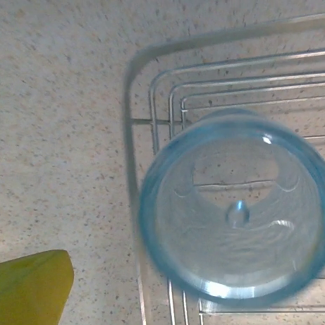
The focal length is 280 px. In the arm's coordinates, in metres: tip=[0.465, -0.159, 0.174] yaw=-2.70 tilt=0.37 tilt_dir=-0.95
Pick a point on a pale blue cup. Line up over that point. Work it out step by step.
Pale blue cup: at (239, 216)
Where the gripper would land: (219, 184)
Offset right in the picture ≈ 0.019 m
Offset up in the picture ≈ -0.029 m
Picture right, in the arm's axes = (cos(yaw), sin(yaw)) = (cos(-2.70), sin(-2.70)) = (-0.904, -0.427)
Picture up, in the arm's axes = (-sin(yaw), cos(yaw)) = (0.427, -0.904)
Move = offset right × picture right + offset up × picture up = 0.019 × (-0.904, -0.427) + (-0.029) × (0.427, -0.904) = (-0.030, 0.018) m
Target = tip + move = (0.465, -0.159) + (-0.030, 0.018) = (0.435, -0.141) m
Distance to move = √((-0.030)² + 0.018²) = 0.035 m
Lined up before the move (within 0.02 m)? 0.035 ≥ 0.02, so no
